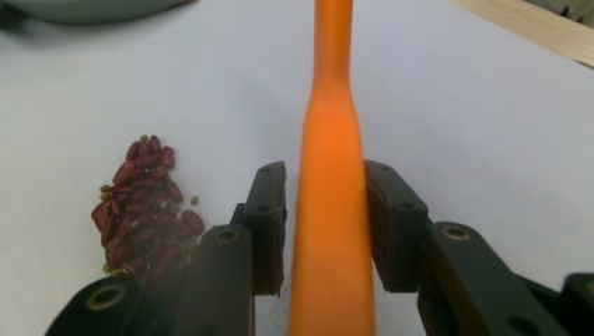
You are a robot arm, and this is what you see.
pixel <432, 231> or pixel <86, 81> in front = pixel <432, 231>
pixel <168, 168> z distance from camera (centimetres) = 18.0
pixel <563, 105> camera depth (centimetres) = 21.0
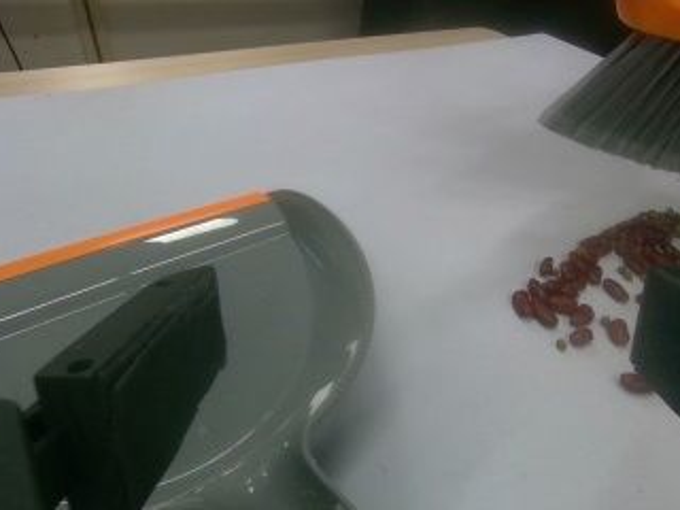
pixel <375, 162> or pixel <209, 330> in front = pixel <209, 330>
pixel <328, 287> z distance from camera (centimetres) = 21.6
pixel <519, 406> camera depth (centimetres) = 17.7
